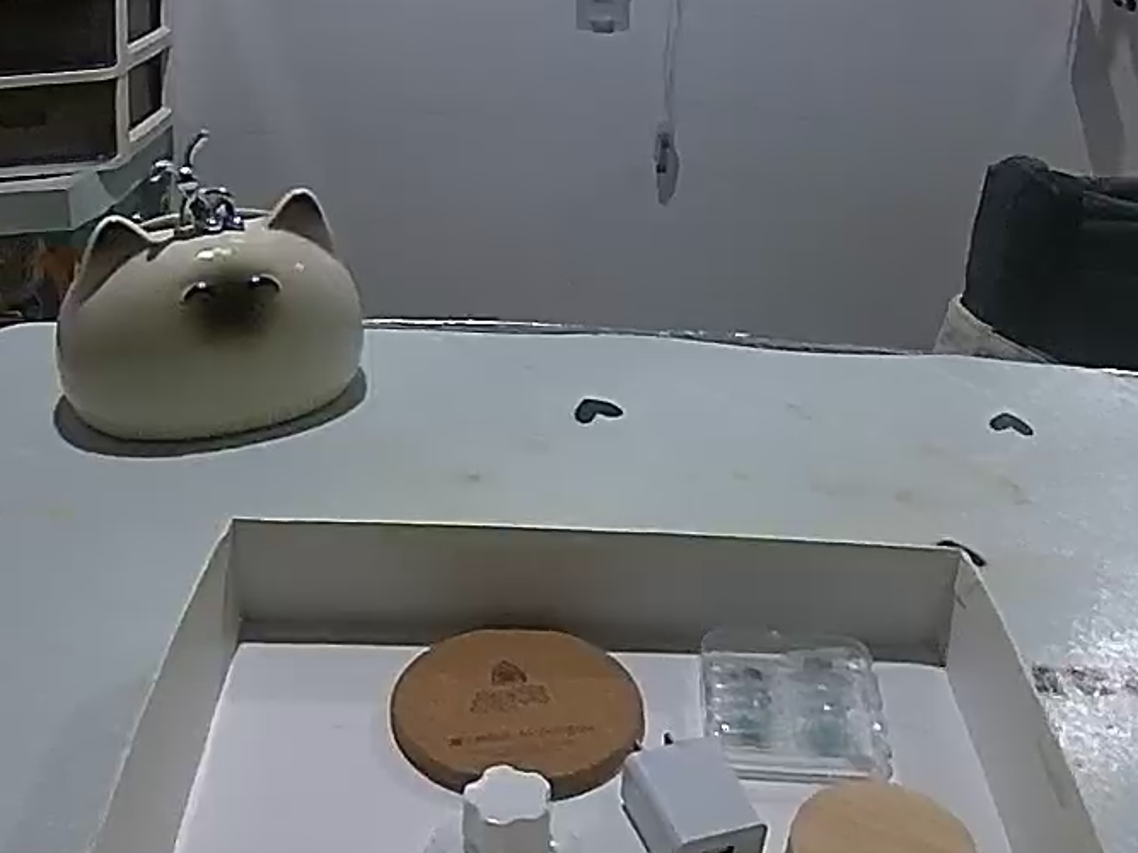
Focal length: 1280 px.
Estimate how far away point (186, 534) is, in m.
0.592
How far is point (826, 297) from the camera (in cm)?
141.2
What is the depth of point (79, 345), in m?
0.639
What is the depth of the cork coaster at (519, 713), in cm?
49.5
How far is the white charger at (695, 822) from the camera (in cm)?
44.1
